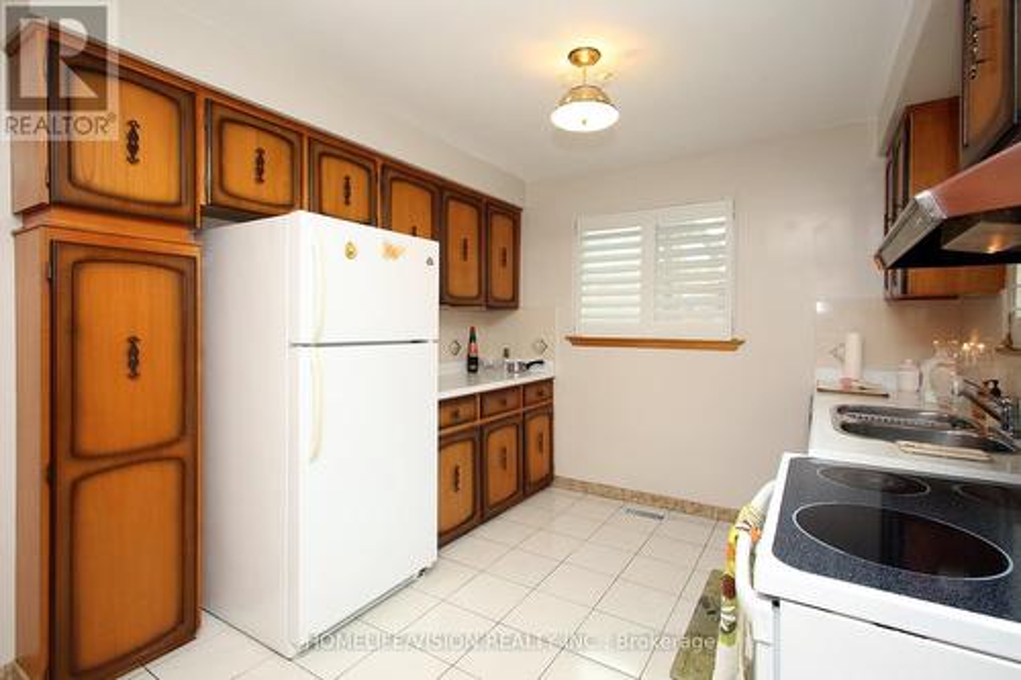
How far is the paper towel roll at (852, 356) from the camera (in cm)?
268.2
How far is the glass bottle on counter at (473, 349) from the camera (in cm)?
380.1
